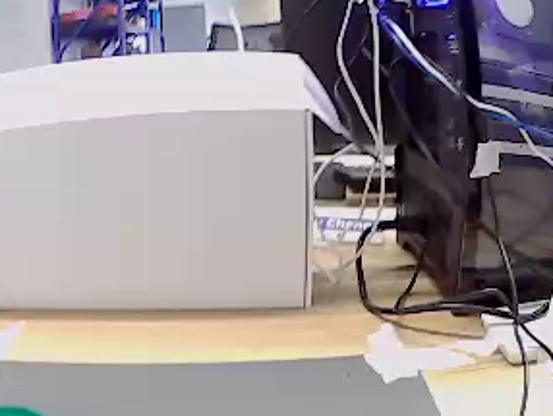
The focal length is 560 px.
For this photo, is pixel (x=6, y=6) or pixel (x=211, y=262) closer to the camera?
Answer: Pixel (x=211, y=262)
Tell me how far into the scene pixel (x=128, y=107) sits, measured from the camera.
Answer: 47.5 centimetres
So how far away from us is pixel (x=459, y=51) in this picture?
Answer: 44.2 centimetres
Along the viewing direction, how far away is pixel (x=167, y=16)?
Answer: 459.4 centimetres
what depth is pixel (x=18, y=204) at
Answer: 48.1 centimetres
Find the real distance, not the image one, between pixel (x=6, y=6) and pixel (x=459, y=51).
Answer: 410.3 centimetres
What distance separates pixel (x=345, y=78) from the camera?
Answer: 60.6 centimetres
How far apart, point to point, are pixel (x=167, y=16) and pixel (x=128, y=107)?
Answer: 452.2 centimetres
